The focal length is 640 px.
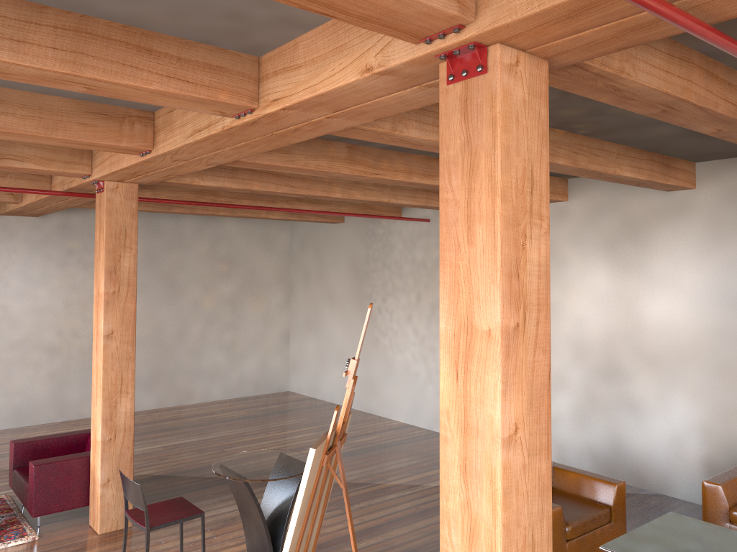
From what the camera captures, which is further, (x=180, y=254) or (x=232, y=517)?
(x=180, y=254)

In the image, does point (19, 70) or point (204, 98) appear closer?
point (19, 70)

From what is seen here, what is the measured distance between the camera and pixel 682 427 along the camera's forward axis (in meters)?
6.42

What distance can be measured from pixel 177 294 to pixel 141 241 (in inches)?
42.4

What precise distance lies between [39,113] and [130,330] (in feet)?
7.77

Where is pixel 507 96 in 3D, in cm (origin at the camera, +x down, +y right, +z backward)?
(-52, 48, -222)

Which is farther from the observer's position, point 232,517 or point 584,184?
point 584,184

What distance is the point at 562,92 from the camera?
3.91 meters

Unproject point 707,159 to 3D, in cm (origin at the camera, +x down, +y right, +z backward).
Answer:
(-85, 332, -624)

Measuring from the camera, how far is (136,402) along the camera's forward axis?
34.0ft

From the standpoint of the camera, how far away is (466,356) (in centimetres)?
228

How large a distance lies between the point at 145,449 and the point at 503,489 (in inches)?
279

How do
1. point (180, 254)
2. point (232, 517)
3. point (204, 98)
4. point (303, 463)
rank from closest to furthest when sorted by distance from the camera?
point (204, 98), point (303, 463), point (232, 517), point (180, 254)

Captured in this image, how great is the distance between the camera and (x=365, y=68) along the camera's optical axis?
2.59 metres

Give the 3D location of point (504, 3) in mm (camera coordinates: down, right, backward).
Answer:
(-780, 435, -2046)

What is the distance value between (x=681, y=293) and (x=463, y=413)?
506 centimetres

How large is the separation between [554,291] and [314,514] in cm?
536

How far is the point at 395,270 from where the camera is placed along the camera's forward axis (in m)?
9.89

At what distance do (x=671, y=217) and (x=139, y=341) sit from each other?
8.08 m

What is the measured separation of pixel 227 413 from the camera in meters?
10.2

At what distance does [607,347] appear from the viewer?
23.3 feet

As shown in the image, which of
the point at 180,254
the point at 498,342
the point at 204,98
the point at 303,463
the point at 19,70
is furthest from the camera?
the point at 180,254

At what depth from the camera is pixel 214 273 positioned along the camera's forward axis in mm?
11273
